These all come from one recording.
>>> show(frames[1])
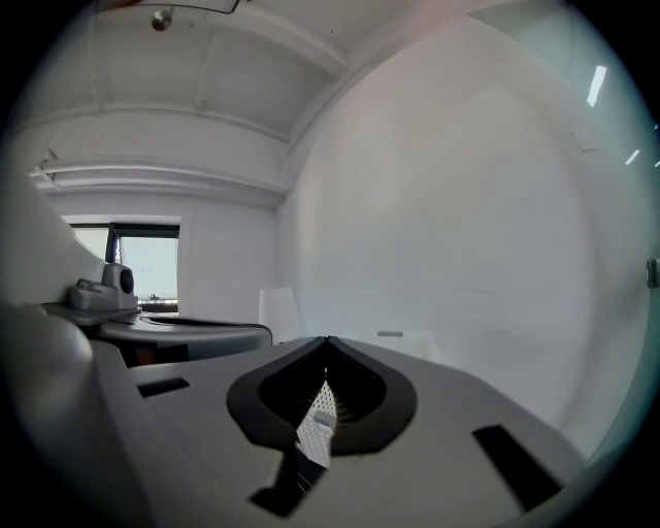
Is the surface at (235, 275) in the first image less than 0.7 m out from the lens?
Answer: No.
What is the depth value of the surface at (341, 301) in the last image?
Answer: 0.905 m.
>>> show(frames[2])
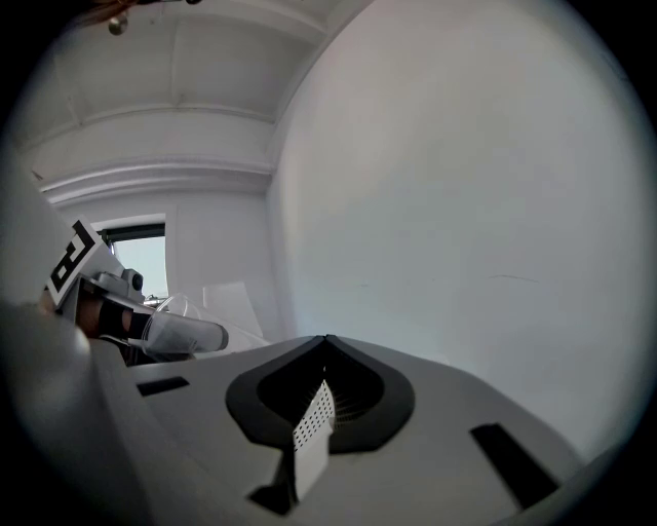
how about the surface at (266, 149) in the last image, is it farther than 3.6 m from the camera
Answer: No.
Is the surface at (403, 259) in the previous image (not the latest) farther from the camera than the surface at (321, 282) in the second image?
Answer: No.
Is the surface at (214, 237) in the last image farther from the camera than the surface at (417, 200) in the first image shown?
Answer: Yes.
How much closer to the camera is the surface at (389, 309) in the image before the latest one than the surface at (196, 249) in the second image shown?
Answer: 0.544 m.
